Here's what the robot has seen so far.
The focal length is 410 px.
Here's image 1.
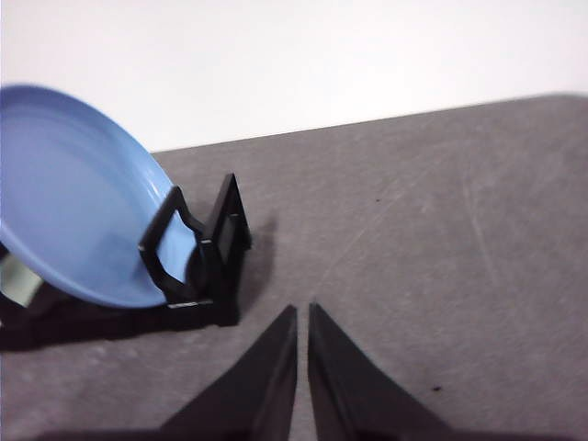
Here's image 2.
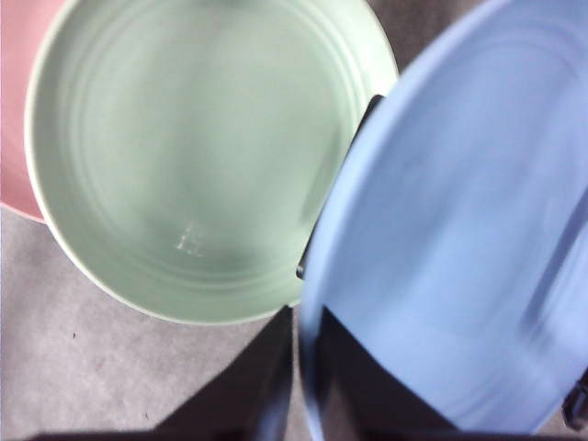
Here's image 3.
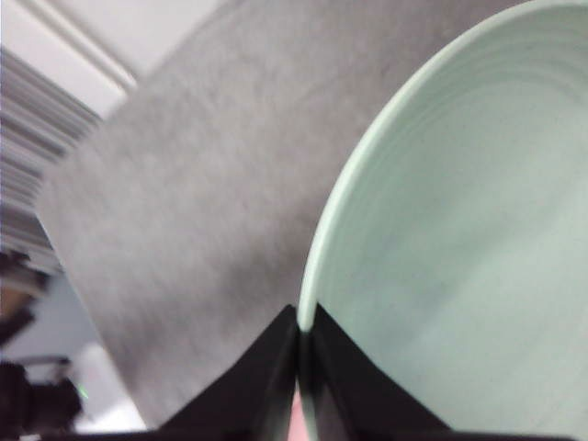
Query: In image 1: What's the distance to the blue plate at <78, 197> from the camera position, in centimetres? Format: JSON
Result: {"result_cm": 33.5}
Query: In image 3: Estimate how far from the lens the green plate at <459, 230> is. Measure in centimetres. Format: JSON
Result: {"result_cm": 16.6}
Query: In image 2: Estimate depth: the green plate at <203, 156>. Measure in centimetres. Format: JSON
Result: {"result_cm": 22.8}
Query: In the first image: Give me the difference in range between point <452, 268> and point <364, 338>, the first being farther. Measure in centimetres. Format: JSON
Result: {"result_cm": 4.8}
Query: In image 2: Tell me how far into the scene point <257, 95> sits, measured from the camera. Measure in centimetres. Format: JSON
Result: {"result_cm": 23.1}
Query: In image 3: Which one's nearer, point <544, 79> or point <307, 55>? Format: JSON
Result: {"result": "point <544, 79>"}
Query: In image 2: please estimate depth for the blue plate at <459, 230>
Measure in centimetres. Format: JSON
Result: {"result_cm": 15.9}
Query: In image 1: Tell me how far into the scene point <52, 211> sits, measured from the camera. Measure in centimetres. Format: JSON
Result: {"result_cm": 30.1}
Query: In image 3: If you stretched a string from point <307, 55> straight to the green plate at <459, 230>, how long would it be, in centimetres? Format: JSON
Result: {"result_cm": 47.1}
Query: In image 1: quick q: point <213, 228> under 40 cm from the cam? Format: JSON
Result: {"result": true}
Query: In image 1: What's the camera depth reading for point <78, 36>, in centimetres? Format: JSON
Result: {"result_cm": 63.2}
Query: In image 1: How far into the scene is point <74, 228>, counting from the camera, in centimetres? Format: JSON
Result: {"result_cm": 31.4}
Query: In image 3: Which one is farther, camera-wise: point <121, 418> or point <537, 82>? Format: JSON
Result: {"result": "point <121, 418>"}
